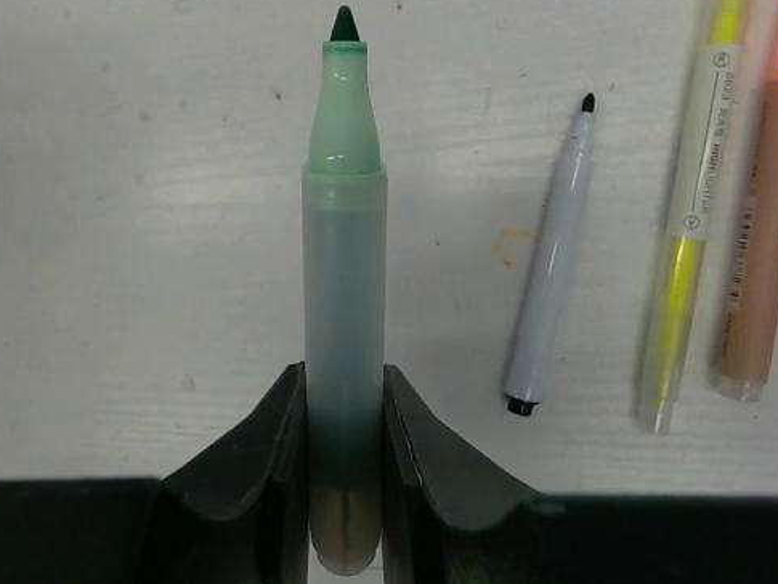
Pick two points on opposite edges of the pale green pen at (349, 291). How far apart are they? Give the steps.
Actual size: about 1.3 cm
Edge pixels: (305, 291), (384, 291)
Size in pixels = 384 - 305 = 79 px
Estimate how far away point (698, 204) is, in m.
0.16
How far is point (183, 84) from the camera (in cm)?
19.1
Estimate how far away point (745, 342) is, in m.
0.16
